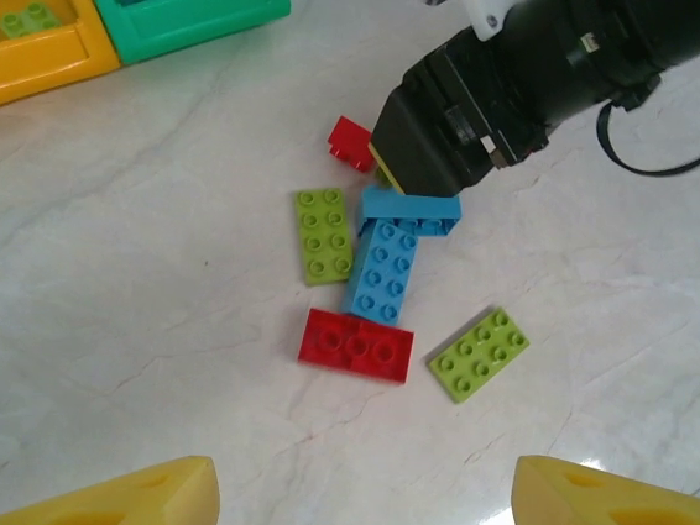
Q1. If the camera pans right, will the lime plate at (480, 356) drift toward the middle of the frame?
A) no
B) yes
A1. B

Q2. If this photo were printed on thin paper and viewed from the printed side, on which side would the lime plate at (480, 356) be: right or left?
A) left
B) right
A2. B

